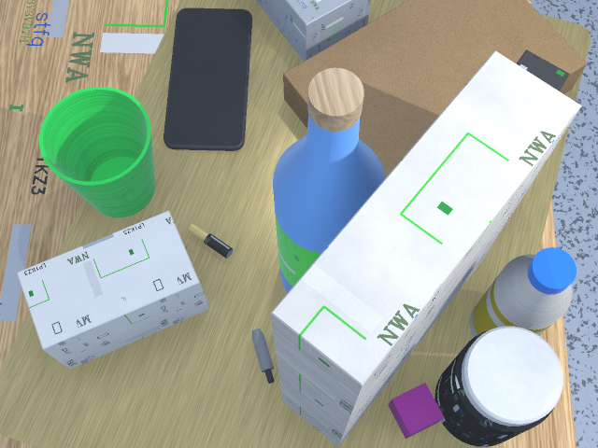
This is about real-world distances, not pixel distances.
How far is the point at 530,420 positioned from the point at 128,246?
328mm

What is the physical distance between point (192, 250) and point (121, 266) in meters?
0.098

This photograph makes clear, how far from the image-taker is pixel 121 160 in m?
0.739

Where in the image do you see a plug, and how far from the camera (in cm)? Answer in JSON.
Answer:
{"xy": [263, 354], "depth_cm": 66.3}

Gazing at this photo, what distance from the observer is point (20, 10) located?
808 mm

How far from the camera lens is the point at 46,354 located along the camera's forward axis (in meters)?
0.675

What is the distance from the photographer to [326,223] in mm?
508

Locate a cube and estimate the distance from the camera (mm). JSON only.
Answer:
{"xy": [415, 410], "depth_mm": 626}

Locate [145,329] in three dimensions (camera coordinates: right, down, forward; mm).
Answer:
(-129, 89, 663)

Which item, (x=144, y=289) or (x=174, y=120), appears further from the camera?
(x=174, y=120)

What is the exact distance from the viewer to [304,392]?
53.9cm

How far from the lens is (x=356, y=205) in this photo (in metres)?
0.503

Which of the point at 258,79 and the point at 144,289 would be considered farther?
the point at 258,79

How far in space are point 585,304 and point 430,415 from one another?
88.5cm

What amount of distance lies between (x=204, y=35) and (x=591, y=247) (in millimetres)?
946

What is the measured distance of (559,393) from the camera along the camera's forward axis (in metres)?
0.542

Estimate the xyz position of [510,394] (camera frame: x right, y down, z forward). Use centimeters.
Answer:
(14.5, 11.7, 54.1)

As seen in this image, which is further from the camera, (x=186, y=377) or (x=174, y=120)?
(x=174, y=120)

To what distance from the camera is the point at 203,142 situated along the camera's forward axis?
74.1 centimetres
